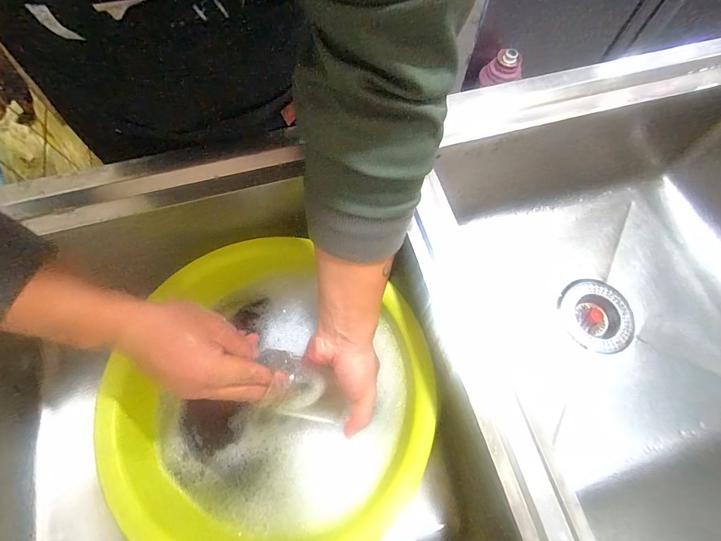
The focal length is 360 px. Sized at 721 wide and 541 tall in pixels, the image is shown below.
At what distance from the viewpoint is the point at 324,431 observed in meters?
0.426

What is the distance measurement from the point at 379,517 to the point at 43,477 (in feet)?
1.364

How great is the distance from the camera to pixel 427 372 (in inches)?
15.55

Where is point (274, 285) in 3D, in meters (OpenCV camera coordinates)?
(-0.115, 0.020, 0.477)

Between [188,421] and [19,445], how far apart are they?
21.5 cm

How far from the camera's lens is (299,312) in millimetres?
470

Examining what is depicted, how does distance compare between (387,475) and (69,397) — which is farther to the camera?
(69,397)

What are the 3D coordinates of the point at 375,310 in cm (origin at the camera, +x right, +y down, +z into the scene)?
(1.5, 4.1, 36.5)

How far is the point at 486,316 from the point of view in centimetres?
59.2

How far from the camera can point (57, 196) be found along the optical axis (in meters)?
0.364

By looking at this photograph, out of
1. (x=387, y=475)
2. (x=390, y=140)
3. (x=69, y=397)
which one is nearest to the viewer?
(x=390, y=140)

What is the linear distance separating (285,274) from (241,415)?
17.9 cm

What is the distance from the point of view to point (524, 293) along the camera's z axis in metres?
0.592

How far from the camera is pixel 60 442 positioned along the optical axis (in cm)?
46.1

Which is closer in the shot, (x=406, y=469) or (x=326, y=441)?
(x=406, y=469)

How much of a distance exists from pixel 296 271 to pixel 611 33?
180.0 cm

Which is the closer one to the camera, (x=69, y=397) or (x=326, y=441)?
(x=326, y=441)

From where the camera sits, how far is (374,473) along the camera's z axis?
391 mm

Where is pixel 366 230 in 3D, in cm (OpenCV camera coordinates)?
(0.5, -3.4, 29.8)

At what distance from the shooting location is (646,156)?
67.0 centimetres

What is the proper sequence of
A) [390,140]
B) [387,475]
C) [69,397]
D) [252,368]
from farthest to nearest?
[69,397]
[387,475]
[252,368]
[390,140]

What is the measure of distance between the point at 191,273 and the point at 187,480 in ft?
0.787

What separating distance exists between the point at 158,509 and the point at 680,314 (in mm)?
744
